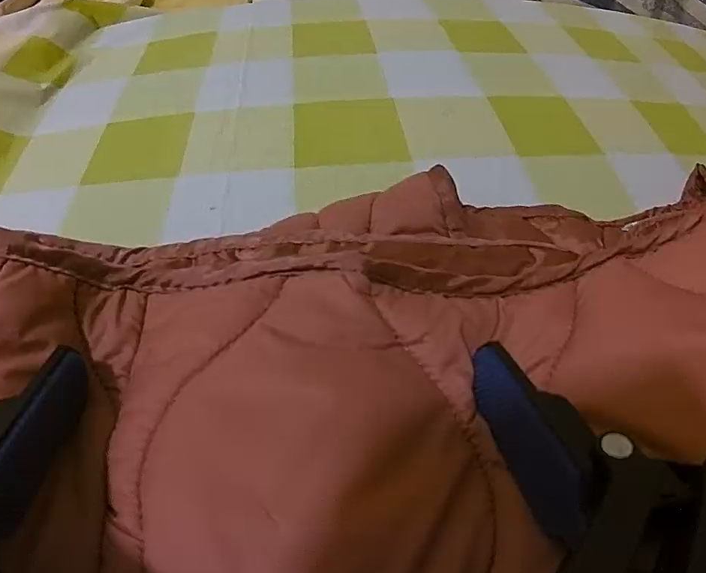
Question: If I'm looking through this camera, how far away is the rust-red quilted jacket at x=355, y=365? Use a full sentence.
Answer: The rust-red quilted jacket at x=355, y=365 lies at roughly 12.2 centimeters from the camera.

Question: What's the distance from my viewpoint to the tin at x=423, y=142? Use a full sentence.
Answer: I can't answer that: there isn't a tin in the photo.

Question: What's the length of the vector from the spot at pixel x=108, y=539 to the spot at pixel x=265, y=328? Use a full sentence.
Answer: A string stretched from the spot at pixel x=108, y=539 to the spot at pixel x=265, y=328 would measure 7.4 centimeters.

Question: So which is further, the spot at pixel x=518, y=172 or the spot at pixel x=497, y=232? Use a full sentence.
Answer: Given the spot at pixel x=518, y=172 and the spot at pixel x=497, y=232, the farther one from the lens is the spot at pixel x=518, y=172.

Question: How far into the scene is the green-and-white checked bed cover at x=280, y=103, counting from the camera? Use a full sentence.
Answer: From the viewpoint of this photo, the green-and-white checked bed cover at x=280, y=103 is 25.2 centimeters away.

